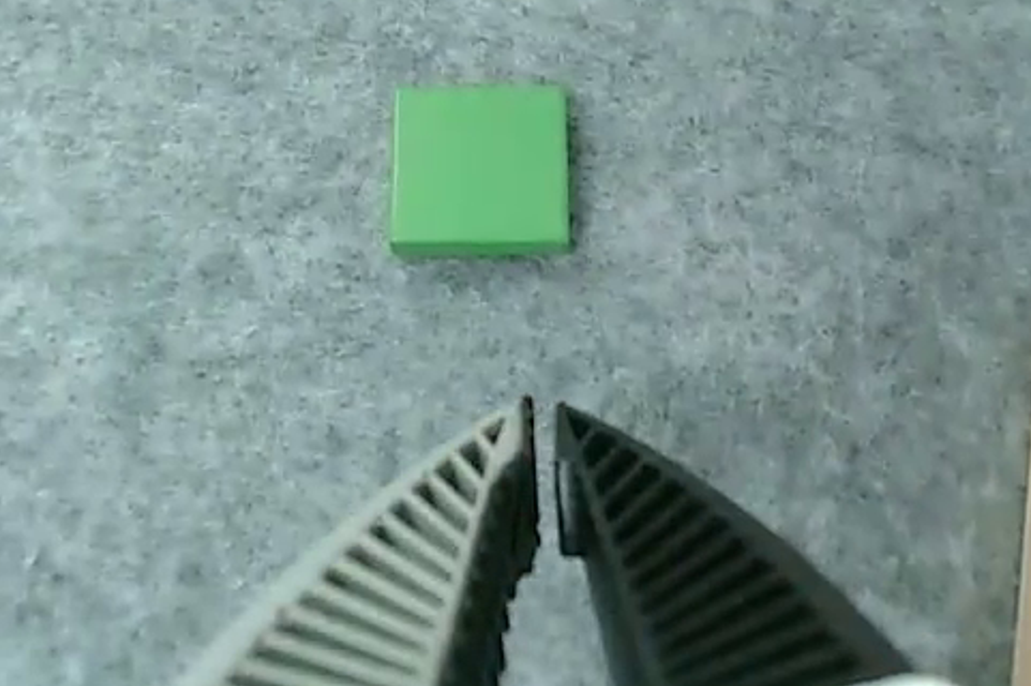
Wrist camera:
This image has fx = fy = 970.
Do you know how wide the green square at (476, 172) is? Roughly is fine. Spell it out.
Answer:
Three centimetres
